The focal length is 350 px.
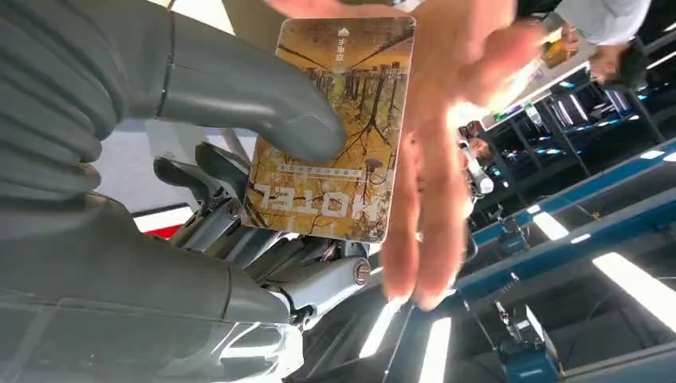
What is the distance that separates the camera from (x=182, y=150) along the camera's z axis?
4.759 ft

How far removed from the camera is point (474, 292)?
3.879 meters

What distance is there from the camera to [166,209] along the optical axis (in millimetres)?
3575

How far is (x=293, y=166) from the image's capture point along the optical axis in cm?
11.9

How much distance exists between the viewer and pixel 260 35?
292 millimetres

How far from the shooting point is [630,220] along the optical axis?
10.255 ft

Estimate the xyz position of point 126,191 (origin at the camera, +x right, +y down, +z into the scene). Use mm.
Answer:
(-1731, -18, 2794)

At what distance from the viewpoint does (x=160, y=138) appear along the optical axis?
1480 mm

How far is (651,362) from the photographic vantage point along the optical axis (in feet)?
5.523

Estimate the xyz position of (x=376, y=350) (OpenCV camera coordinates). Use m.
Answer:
(0.430, 1.766, 3.880)

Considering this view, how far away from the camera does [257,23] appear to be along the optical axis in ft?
0.970
